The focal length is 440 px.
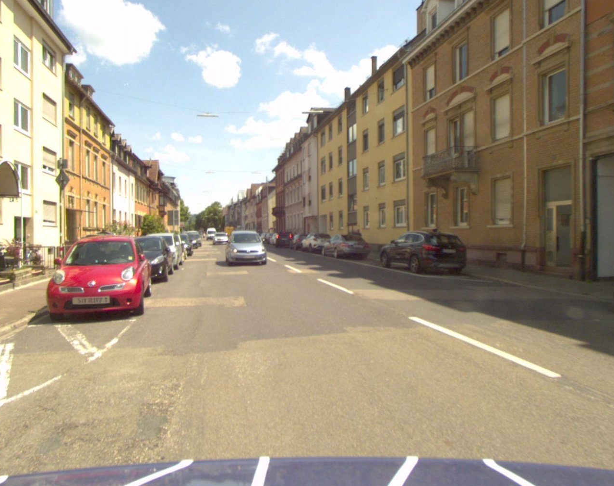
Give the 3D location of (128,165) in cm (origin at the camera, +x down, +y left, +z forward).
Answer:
(-726, 1692, 3952)

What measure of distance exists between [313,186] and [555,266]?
105 ft

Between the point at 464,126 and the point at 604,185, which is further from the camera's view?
the point at 464,126

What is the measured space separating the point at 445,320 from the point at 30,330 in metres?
7.44

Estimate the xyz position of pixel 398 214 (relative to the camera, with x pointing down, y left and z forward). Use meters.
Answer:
(-1.78, -5.48, 27.77)

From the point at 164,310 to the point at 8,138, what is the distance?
1380 cm

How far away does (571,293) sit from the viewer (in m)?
12.6

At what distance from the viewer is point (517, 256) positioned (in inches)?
675

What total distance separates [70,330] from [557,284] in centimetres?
1334

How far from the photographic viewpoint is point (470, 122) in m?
20.1

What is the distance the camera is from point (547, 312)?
9203mm

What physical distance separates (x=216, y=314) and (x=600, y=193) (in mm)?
11945

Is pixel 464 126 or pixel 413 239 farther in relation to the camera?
pixel 464 126

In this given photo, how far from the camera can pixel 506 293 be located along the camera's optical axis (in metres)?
12.0

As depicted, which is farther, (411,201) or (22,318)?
(411,201)

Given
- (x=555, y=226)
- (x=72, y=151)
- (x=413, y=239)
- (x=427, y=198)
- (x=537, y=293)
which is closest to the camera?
(x=537, y=293)

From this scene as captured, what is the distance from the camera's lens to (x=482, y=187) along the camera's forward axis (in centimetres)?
1907

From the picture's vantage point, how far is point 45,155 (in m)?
21.2

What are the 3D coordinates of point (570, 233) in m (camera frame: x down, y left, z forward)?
(-0.32, -8.92, 16.01)

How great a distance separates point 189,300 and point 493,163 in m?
13.9

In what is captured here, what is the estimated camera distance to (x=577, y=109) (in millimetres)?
14245

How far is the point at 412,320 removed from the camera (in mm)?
7840

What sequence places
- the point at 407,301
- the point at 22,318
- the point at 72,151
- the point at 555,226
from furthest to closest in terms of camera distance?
the point at 72,151 → the point at 555,226 → the point at 407,301 → the point at 22,318
